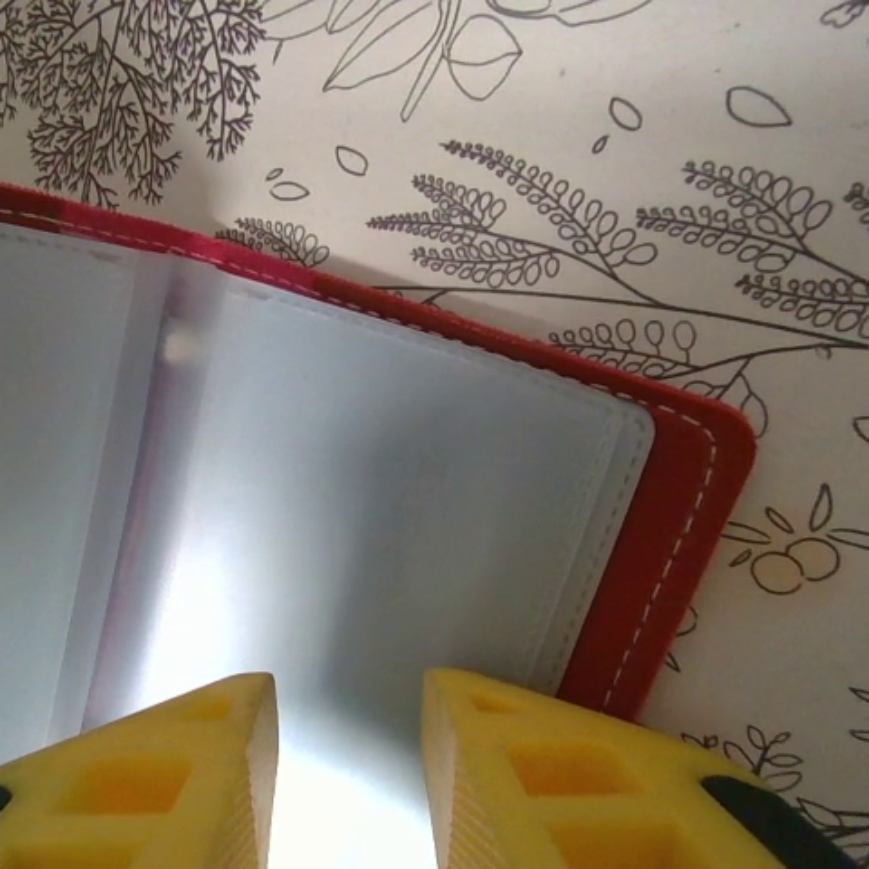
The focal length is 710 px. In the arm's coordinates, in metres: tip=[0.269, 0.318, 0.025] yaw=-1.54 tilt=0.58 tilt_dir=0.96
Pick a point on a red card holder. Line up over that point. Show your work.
Red card holder: pixel (701, 457)
Where the gripper would land: (364, 690)
Error right in the picture ≈ 0.040 m
Error up in the picture ≈ 0.034 m
Picture right, in the arm's axes = (cos(yaw), sin(yaw)) = (cos(-1.54), sin(-1.54)) = (0.031, -1.000)
Picture up, in the arm's axes = (-sin(yaw), cos(yaw)) = (1.000, 0.031)
Move = error right × picture right + error up × picture up = 0.040 × (0.031, -1.000) + 0.034 × (1.000, 0.031) = (0.035, -0.039) m
New position = tip + move = (0.269, 0.318) + (0.035, -0.039) = (0.304, 0.279) m
Distance to move = √(0.035² + (-0.039)²) = 0.052 m
Lined up already (within 0.02 m)? 0.052 ≥ 0.02, so no
